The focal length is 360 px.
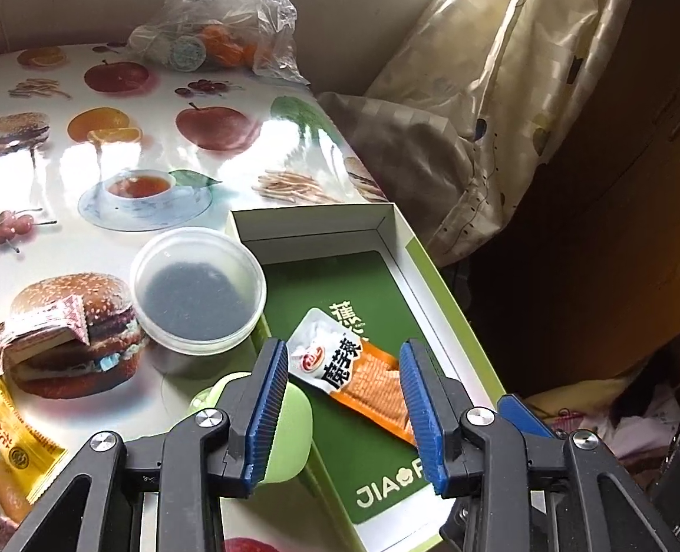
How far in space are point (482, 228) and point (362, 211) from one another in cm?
40.7

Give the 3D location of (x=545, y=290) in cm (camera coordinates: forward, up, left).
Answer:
(84.6, -4.3, -53.9)

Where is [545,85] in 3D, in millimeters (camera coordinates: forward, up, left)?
(493, 326, -360)

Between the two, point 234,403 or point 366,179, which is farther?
point 366,179

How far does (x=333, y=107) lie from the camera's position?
629mm

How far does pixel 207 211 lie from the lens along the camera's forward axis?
271 mm

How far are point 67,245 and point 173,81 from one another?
10.17 inches

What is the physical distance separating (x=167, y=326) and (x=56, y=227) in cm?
14.9

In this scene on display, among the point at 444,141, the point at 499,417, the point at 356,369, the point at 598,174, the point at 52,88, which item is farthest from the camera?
the point at 598,174

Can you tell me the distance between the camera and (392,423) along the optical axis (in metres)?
0.225

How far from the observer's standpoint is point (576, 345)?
2.611 ft

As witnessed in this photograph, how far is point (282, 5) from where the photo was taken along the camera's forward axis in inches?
12.91

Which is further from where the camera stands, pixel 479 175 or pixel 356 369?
pixel 479 175

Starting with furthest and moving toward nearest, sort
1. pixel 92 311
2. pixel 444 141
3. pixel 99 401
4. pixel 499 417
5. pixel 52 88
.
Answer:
pixel 444 141
pixel 52 88
pixel 92 311
pixel 99 401
pixel 499 417

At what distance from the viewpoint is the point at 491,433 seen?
73 millimetres

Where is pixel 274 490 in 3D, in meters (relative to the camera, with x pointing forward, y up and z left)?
(0.181, -0.124, 0.038)

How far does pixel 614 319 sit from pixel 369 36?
33.86 inches

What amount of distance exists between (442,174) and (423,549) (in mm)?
593

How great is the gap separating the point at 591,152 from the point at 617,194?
116mm

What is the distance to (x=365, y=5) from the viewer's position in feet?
1.729

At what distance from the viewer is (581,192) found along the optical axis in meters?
0.710

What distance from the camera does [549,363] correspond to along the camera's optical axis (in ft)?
2.821
